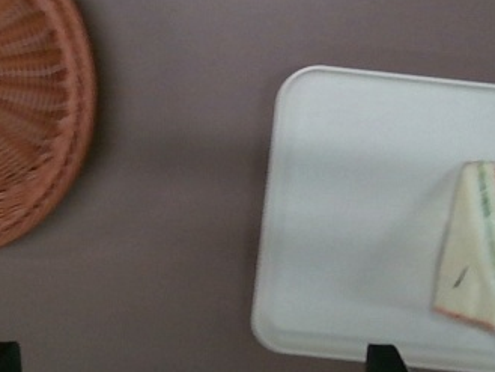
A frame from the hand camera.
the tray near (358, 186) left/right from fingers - 4.6in to the right
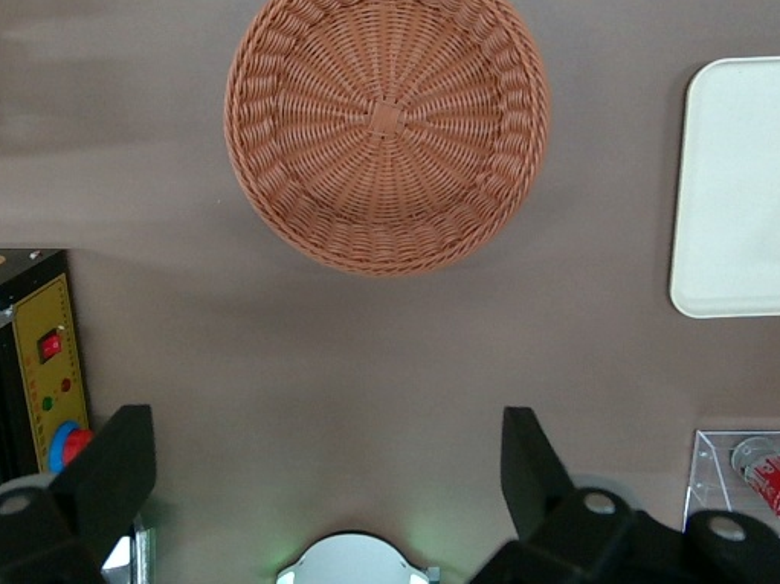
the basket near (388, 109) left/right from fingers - 1.0in to the right
